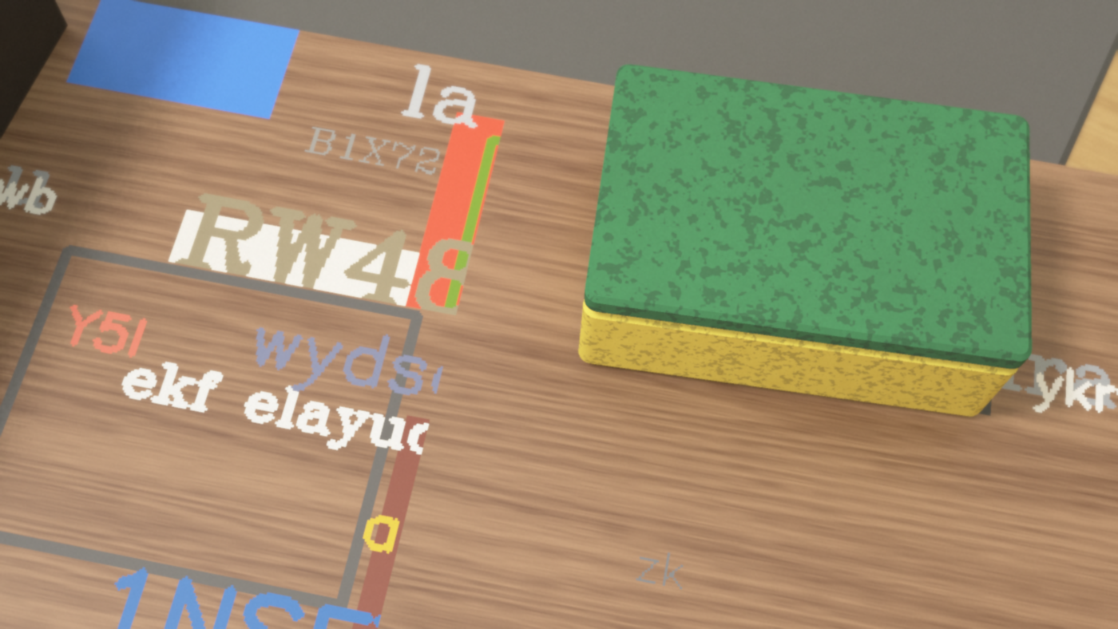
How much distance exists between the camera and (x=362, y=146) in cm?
30.2

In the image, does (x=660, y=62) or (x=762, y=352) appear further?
(x=660, y=62)

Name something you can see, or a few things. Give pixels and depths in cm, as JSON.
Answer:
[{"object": "sponge", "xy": [810, 241], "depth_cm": 25.7}]

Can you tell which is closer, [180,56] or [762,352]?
[762,352]

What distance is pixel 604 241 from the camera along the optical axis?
0.840 feet

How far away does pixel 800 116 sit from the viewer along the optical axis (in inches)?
10.59

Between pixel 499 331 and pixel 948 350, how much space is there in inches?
3.64

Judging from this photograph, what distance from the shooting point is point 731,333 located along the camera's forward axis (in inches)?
10.11

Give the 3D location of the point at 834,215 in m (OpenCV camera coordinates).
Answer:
(0.054, -0.019, 0.260)

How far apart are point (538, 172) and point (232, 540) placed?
4.11 inches

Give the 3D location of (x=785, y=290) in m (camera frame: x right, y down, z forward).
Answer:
(0.043, -0.004, 0.253)

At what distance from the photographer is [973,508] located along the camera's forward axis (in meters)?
0.270

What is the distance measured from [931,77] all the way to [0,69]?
0.212 m

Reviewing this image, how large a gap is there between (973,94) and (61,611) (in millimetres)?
229

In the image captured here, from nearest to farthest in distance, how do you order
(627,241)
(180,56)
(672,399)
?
1. (627,241)
2. (672,399)
3. (180,56)

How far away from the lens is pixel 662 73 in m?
0.273

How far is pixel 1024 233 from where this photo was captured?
259 mm

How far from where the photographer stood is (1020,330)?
250mm
